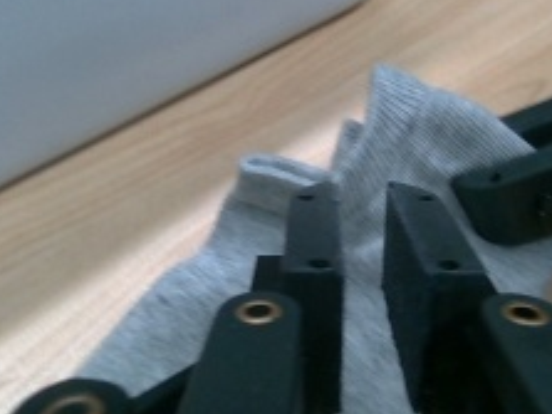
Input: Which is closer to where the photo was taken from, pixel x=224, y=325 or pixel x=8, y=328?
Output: pixel x=224, y=325
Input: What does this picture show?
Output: A black robot gripper is held over a piece of grey ribbed fabric, possibly a sock, on a light wood surface, with another black gripper-like part at the right.
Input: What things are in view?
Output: Black gripper jaws, grey fabric, a wooden surface, a pale grey panel
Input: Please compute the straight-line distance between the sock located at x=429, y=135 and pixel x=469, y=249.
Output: about 0.063m
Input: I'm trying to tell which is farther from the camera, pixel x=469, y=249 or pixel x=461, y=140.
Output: pixel x=461, y=140
